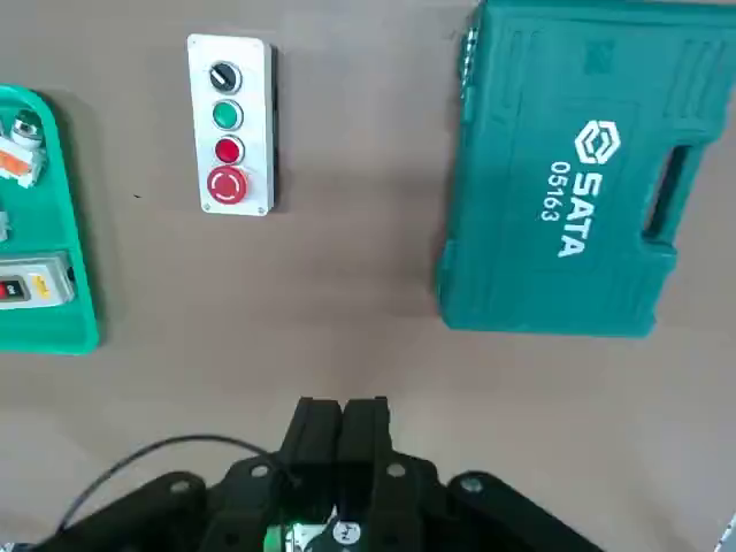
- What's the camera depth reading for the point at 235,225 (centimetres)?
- 54.9 cm.
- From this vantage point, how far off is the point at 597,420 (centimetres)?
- 67.0 cm.
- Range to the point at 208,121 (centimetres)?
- 43.0 cm.
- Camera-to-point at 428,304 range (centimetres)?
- 59.0 cm.
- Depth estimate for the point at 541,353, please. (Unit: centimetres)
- 62.1 cm.
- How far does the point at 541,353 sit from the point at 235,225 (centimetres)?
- 44.5 cm.
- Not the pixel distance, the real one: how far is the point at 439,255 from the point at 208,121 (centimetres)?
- 30.4 cm.
